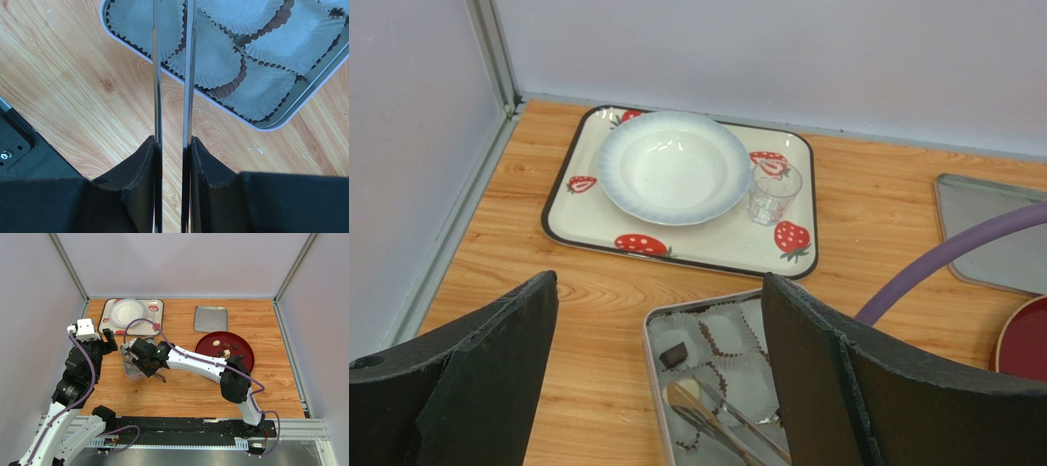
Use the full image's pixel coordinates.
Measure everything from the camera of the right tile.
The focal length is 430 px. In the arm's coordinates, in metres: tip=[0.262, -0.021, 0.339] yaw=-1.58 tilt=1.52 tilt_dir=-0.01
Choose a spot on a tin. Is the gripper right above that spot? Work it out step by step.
Tin: at (657, 322)
Spot straight below the gripper: (645, 457)
Error right in the picture ≈ 0.009 m
Error up in the picture ≈ 0.129 m
Picture right, in the arm's axes = (cos(yaw), sin(yaw)) = (cos(-1.58), sin(-1.58)) = (-0.009, -1.000)
Picture up, in the arm's axes = (-sin(yaw), cos(yaw)) = (1.000, -0.009)
Move = error right * picture right + error up * picture up = 0.009 * (-0.009, -1.000) + 0.129 * (1.000, -0.009) = (0.129, -0.010) m
New position = tip + move = (0.262, -0.021) + (0.129, -0.010) = (0.391, -0.031) m
Length of the move = sqrt(0.129^2 + (-0.010)^2) = 0.129 m
Lined up (within 0.02 m)? 0.129 >= 0.02, so no
